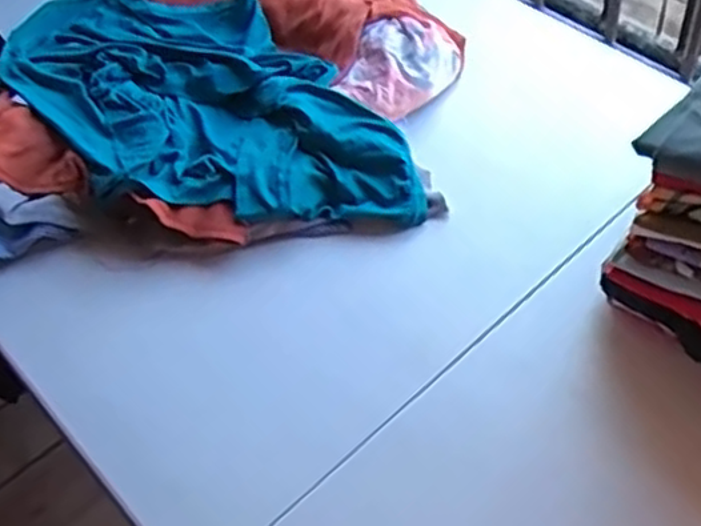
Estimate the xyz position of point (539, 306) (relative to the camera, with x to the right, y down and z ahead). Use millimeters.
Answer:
(179, 42, 777)

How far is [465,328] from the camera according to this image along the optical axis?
0.765m

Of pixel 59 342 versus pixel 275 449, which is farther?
pixel 59 342

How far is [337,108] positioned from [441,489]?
1.314 feet

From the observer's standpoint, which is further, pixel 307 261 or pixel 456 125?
pixel 456 125

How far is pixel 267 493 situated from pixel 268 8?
1.951 ft

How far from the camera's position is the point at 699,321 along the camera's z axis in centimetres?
66.7

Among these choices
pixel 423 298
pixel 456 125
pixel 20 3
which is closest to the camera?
pixel 423 298

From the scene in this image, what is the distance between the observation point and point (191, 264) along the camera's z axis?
0.847 metres

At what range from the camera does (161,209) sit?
82.2 centimetres

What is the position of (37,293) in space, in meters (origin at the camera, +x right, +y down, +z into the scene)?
(-0.314, 0.030, 0.857)

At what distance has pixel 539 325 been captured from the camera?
767 mm

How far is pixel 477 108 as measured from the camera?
1002mm

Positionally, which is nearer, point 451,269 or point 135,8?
point 451,269

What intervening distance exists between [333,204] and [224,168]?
4.61 inches

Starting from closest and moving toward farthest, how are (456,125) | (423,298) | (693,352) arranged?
(693,352) < (423,298) < (456,125)

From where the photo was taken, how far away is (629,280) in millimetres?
693

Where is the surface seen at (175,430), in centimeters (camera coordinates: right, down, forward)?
(-15.5, 14.9, 75.3)

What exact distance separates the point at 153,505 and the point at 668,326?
1.509 feet

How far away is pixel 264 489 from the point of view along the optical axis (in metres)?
0.698

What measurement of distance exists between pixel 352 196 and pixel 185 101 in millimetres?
221

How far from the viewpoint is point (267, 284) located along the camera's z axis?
2.700 ft

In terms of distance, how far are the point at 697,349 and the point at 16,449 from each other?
1364 millimetres
